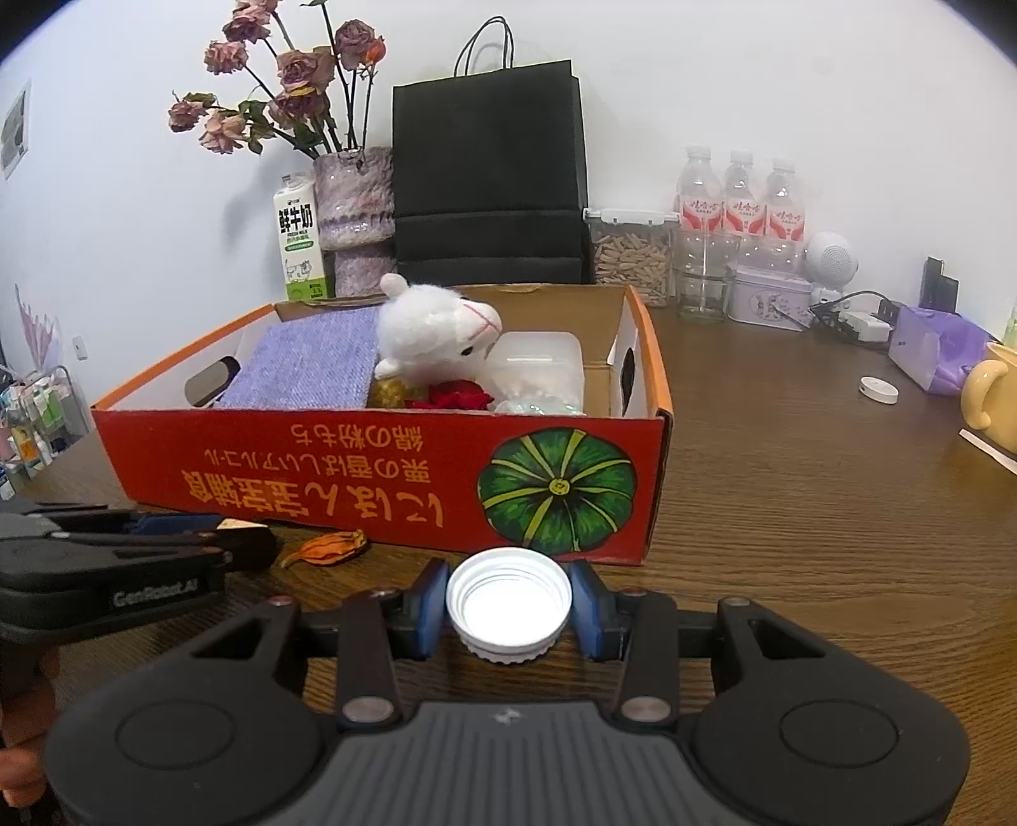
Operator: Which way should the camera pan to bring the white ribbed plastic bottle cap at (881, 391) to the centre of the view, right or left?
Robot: Right.
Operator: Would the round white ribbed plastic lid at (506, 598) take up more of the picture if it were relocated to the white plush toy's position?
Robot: No.
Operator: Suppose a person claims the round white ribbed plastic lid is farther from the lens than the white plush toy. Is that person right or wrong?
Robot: Wrong.
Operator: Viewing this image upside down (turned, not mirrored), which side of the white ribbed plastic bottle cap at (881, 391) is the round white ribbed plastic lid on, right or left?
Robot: Right.
